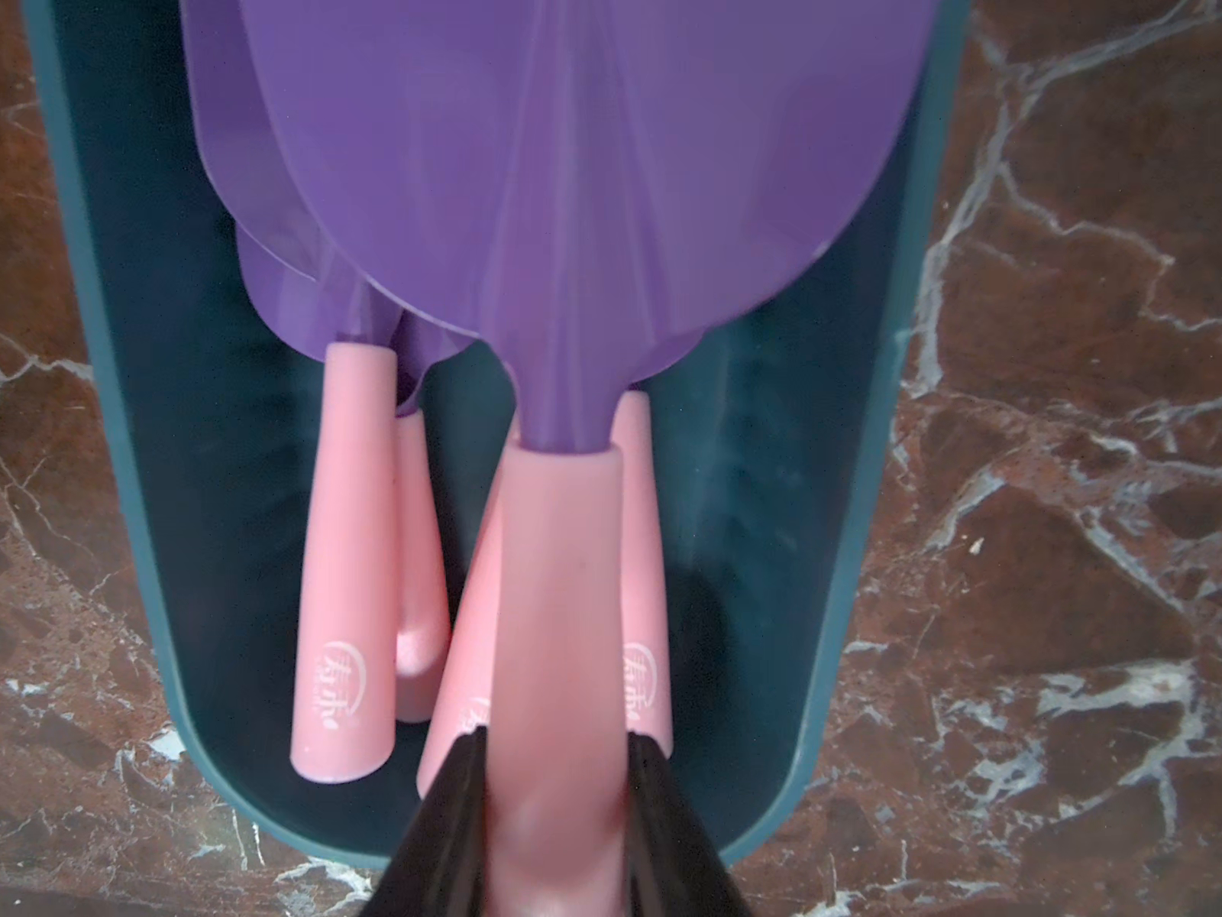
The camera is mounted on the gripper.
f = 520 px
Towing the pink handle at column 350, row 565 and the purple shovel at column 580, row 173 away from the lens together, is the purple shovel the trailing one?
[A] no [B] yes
B
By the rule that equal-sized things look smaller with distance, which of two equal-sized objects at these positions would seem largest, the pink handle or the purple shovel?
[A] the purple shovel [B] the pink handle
A
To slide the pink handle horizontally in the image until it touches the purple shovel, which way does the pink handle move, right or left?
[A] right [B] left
A
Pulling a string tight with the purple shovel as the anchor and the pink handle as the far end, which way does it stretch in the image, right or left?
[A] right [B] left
B
